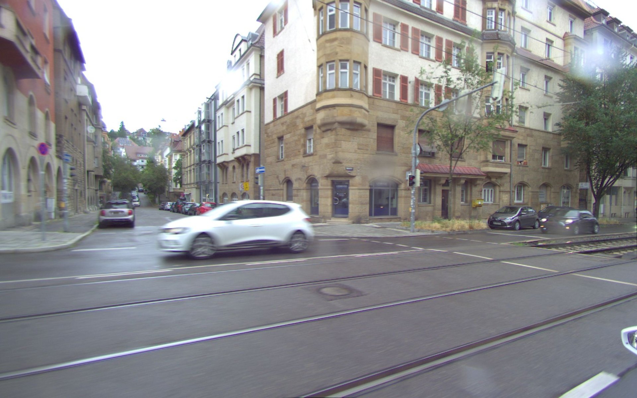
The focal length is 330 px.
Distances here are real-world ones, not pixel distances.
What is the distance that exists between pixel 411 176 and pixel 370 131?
4909 millimetres

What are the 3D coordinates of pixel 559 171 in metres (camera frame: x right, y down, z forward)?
(23.79, -2.86, 32.56)

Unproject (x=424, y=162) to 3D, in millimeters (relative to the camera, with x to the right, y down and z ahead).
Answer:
(7057, -2540, 22177)

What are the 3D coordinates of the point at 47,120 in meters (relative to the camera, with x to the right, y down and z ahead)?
(-18.85, -5.35, 22.53)

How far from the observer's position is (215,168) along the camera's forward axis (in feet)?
151

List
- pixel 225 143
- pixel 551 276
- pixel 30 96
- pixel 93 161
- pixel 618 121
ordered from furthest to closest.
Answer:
1. pixel 93 161
2. pixel 225 143
3. pixel 618 121
4. pixel 30 96
5. pixel 551 276

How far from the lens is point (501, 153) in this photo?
26625 mm

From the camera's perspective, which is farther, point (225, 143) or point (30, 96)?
point (225, 143)

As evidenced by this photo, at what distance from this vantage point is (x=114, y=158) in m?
64.9

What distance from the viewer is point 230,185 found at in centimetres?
3786

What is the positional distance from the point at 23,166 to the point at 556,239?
2568 cm

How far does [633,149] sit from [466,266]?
2663 cm

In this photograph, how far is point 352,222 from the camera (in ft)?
61.0

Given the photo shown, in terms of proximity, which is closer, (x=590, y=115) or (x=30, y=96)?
(x=30, y=96)

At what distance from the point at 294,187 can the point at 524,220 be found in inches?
600

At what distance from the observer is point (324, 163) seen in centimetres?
1984

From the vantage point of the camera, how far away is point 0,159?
1511 centimetres

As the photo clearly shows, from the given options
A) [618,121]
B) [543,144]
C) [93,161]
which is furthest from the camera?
[93,161]

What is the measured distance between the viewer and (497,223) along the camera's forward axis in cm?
2055

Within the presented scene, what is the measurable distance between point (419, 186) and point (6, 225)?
73.0 feet

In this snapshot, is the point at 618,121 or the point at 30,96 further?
the point at 618,121

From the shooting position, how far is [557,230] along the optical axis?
59.1 ft

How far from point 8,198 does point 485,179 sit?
3080cm
